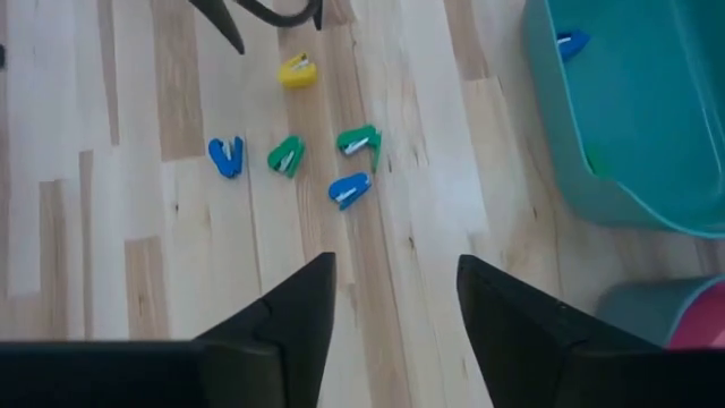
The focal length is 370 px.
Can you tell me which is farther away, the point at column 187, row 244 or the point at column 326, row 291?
Probably the point at column 187, row 244.
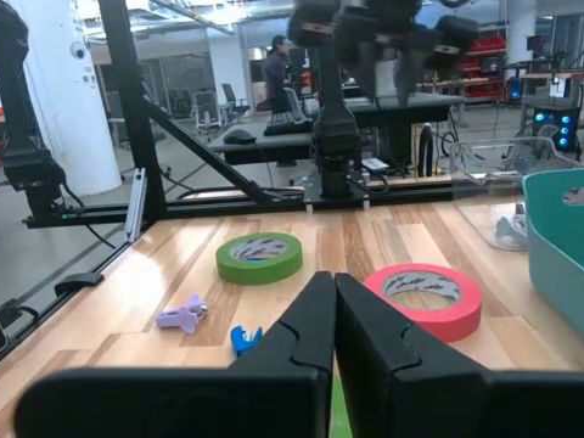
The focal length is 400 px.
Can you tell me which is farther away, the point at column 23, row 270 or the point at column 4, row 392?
Probably the point at column 23, row 270.
